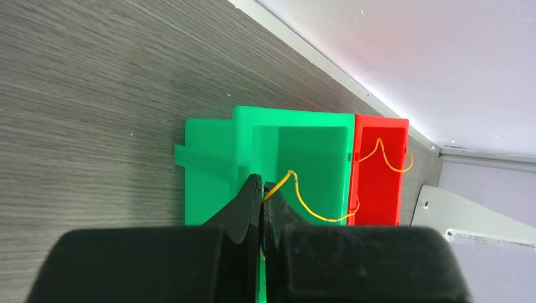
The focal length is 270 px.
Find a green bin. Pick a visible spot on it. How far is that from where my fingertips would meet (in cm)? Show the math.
Where the fingertips would meet: pixel (262, 186), depth ≈ 14.9 cm
Green bin: pixel (270, 141), depth ≈ 26.2 cm
Forward = object depth - fingertip depth = 26.2 - 14.9 = 11.3 cm
Right of the fingertips ≈ 0.6 cm
Down from the fingertips ≈ -2.8 cm
Straight-line distance = √(forward² + right² + down²) = √(11.3² + 0.6² + (-2.8)²) = 11.7 cm
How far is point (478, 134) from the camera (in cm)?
51.0
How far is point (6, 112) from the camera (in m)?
0.136
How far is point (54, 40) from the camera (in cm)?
14.5
